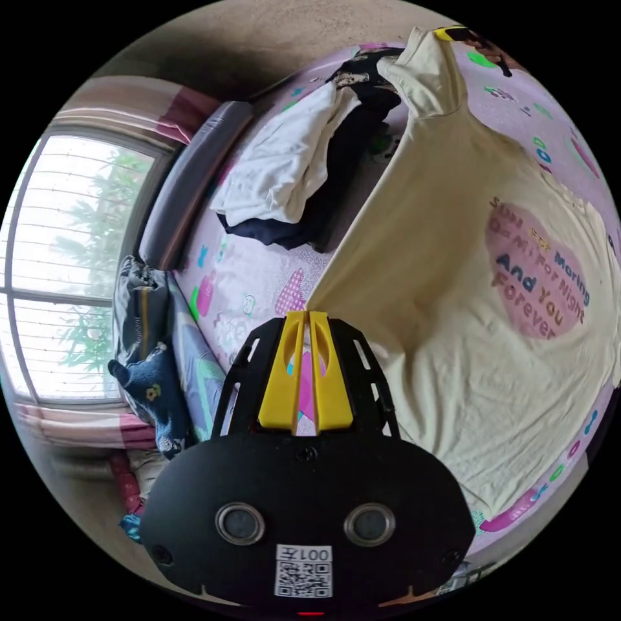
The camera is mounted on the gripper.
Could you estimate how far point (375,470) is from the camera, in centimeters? 4.1 cm
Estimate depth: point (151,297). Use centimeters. 61.6 cm
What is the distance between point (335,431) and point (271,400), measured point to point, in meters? 0.028 m
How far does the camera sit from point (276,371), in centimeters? 8.0 cm
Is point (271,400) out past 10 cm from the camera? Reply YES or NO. NO
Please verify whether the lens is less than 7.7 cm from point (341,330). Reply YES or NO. NO
